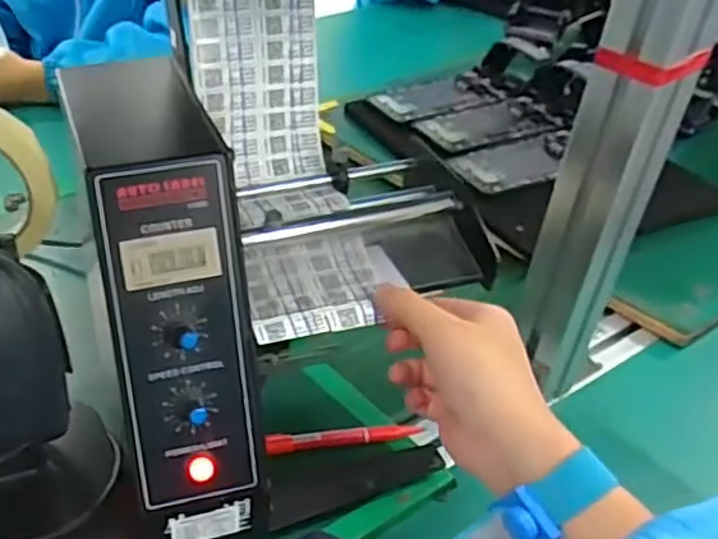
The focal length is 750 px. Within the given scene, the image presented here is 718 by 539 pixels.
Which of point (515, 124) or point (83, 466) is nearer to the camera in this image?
point (83, 466)

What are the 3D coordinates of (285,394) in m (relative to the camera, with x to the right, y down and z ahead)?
(-0.057, 0.095, 0.565)

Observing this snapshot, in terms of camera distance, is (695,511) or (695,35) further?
(695,35)

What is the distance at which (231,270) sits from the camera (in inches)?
14.65

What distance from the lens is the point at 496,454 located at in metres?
0.356

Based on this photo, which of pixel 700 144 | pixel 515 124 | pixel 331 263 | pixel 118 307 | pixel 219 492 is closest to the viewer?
pixel 118 307

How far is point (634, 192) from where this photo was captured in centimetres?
48.0

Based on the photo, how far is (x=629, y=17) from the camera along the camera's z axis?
1.409 feet

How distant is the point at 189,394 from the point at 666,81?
0.295 m

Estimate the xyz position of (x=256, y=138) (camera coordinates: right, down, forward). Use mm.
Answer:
(-65, -80, 460)

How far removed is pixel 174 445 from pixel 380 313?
0.427ft

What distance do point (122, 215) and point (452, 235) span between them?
20.0 centimetres

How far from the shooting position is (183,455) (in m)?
0.377

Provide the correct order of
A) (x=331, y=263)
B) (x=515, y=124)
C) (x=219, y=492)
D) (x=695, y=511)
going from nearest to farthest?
(x=695, y=511) → (x=219, y=492) → (x=331, y=263) → (x=515, y=124)

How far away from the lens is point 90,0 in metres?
1.025

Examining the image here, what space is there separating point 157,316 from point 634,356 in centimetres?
43.2

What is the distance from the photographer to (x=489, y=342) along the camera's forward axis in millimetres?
375

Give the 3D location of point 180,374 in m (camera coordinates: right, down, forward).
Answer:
(-0.091, 0.054, 0.370)

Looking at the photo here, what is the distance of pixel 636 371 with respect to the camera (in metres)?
0.638

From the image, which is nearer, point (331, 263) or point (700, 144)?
point (331, 263)

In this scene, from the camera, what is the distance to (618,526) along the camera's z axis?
339 mm

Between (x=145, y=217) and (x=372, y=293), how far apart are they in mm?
134

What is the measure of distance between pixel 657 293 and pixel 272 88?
41.3 centimetres
